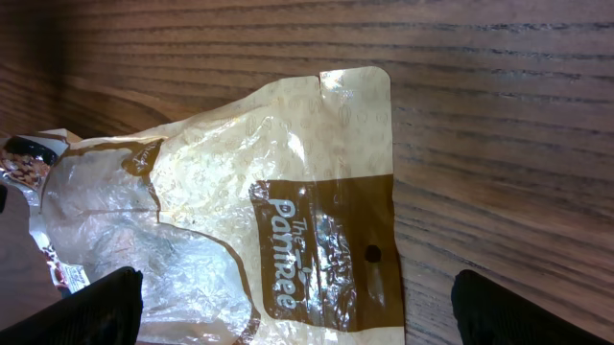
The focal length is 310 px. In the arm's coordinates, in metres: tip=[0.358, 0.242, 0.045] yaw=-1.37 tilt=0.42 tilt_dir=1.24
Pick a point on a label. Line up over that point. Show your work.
Label: pixel (329, 259)
Going straight down, the gripper lands at: (339, 233)
Offset right in the image ≈ -0.003 m
Offset up in the image ≈ -0.012 m
Image right, in the arm's axes = (cos(yaw), sin(yaw)) = (cos(-1.37), sin(-1.37)) = (0.199, -0.980)
Image up, in the arm's axes = (-sin(yaw), cos(yaw)) = (0.980, 0.199)
Move = offset right * image right + offset up * image up = -0.003 * (0.199, -0.980) + (-0.012) * (0.980, 0.199) = (-0.012, 0.001) m
Target = tip + move = (0.358, 0.242) + (-0.012, 0.001) = (0.346, 0.243) m
Length of the move = sqrt((-0.012)^2 + 0.001^2) = 0.012 m
Already lined up (within 0.02 m)? 0.012 < 0.02, so yes
